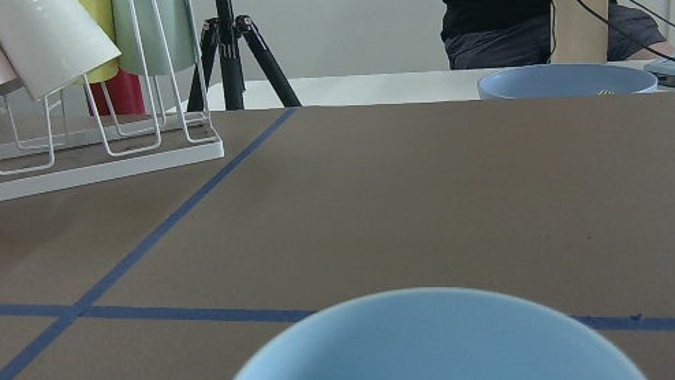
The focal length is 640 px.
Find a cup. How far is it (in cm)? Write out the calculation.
Pixel: (150, 6)
Edge pixels: (116, 24), (189, 15)
Size in pixels = √((189 − 116)² + (24 − 15)²) = 74 px
Actual size ≈ 6.0 cm
Distance from the camera = focal length × actual size / size in pixels = 640 × 6.0 / 74 = 51.9 cm
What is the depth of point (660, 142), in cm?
48.4
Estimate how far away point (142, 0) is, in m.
0.525
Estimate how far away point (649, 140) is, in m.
0.493
